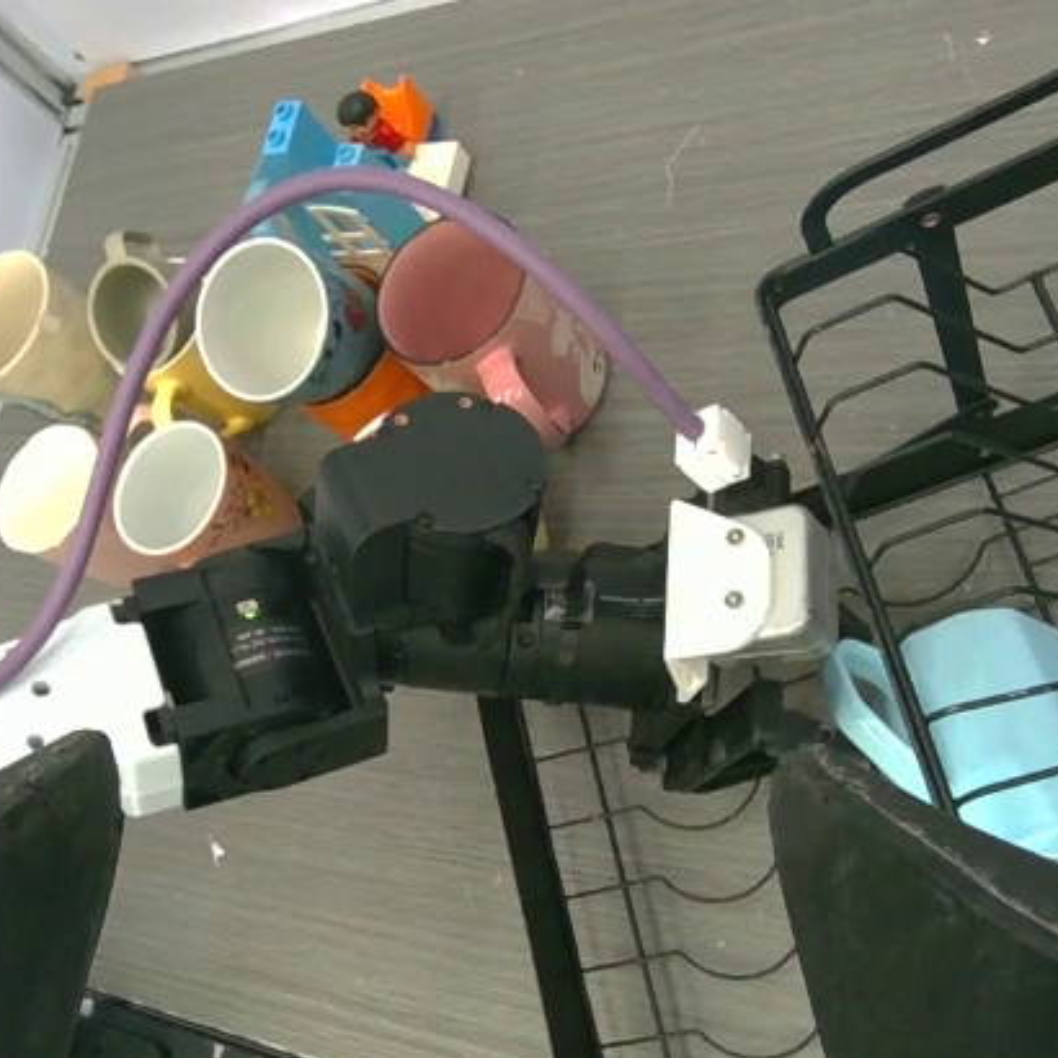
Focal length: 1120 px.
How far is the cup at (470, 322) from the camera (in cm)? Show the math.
Actual size ≈ 13.4 cm
Endpoints: (390, 262), (590, 412)
Size in the image = √((590 - 390)² + (412 - 262)²) = 250 px
Distance from the camera = focal length · actual size / size in the image = 1120 · 13.4 / 250 = 60.0 cm
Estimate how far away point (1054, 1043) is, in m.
0.079
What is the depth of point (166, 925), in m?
0.684
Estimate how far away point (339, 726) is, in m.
0.379
